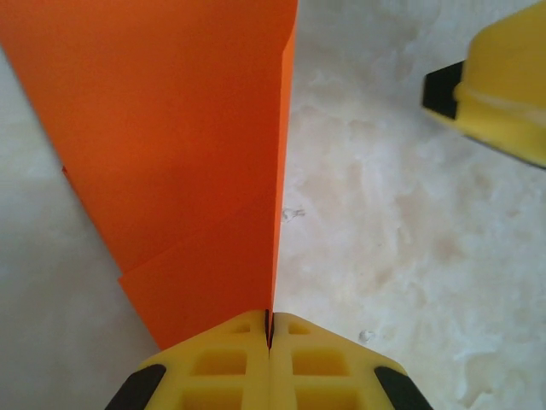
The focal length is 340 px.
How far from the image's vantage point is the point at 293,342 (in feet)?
0.239

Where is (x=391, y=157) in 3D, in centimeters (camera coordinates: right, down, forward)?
(7.1, -2.9, 19.1)

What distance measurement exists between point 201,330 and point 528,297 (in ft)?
0.839

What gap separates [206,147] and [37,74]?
0.188 feet

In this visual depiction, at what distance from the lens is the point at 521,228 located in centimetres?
25.7

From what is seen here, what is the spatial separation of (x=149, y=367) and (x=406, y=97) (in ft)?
0.677

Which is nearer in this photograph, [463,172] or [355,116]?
[355,116]

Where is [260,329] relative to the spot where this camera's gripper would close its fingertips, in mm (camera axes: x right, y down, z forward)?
(-2, -5, -14)

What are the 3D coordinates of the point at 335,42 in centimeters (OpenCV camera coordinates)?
(3.7, -9.1, 18.3)

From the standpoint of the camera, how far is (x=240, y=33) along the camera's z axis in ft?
0.448

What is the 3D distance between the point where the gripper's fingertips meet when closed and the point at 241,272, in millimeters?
27

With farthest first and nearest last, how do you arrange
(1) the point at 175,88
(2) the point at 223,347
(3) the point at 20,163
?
1. (1) the point at 175,88
2. (3) the point at 20,163
3. (2) the point at 223,347

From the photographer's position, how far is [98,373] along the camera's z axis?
0.104m

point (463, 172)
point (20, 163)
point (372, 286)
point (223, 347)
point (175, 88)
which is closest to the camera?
point (223, 347)

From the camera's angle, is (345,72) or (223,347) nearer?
(223,347)

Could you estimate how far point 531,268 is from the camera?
0.255 meters

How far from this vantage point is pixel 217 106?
0.128 metres

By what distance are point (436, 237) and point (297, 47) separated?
13.6 cm

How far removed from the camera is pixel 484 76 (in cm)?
8.2

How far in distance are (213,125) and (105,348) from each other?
0.278 feet

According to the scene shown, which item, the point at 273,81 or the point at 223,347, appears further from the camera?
the point at 273,81

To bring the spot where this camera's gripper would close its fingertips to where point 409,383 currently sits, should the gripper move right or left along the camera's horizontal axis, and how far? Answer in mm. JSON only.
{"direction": "right", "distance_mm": 24}

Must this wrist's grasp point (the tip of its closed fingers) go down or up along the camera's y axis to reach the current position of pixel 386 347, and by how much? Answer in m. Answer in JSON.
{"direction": "down", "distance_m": 0.036}

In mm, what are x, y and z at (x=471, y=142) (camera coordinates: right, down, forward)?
(146, -47, 239)

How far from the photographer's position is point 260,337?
2.95 inches

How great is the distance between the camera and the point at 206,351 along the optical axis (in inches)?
2.78

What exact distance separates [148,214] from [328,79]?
117 millimetres
